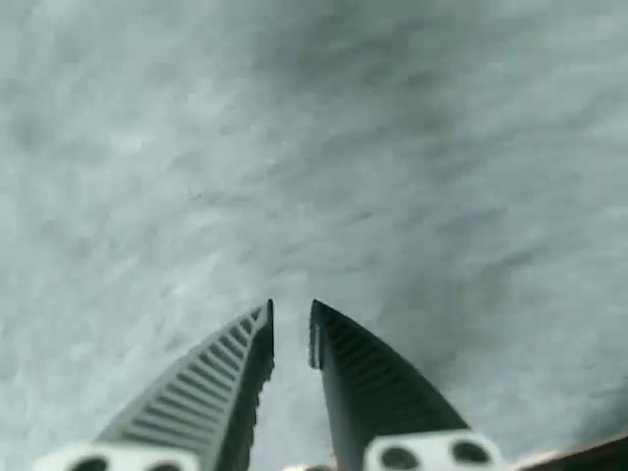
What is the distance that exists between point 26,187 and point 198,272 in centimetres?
8.6

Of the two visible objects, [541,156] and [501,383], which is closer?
[541,156]

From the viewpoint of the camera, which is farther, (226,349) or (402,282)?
(402,282)

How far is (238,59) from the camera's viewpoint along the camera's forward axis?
180 mm

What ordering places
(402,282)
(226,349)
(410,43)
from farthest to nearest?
1. (402,282)
2. (410,43)
3. (226,349)

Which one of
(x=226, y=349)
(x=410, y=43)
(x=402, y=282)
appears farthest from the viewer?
(x=402, y=282)

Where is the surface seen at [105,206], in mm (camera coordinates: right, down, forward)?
(-96, -15, 207)

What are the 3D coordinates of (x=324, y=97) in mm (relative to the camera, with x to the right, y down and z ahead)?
(5, -59, 186)

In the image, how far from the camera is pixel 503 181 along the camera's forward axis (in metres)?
0.20

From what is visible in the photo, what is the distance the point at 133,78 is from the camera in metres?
0.18

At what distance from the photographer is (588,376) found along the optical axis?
24.0 centimetres

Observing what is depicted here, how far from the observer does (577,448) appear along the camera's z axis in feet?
0.86

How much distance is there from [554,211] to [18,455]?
0.33 m

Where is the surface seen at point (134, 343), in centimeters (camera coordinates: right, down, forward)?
(-9.4, 5.6, 23.6)

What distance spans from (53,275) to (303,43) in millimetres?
164

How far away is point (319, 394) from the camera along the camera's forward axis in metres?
0.25

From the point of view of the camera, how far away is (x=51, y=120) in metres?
0.19

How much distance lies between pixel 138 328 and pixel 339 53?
167 millimetres

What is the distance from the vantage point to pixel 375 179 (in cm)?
19.9

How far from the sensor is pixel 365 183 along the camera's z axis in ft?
0.66

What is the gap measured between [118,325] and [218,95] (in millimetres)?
130

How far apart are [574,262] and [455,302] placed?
5.8cm

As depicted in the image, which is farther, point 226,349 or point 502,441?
point 502,441
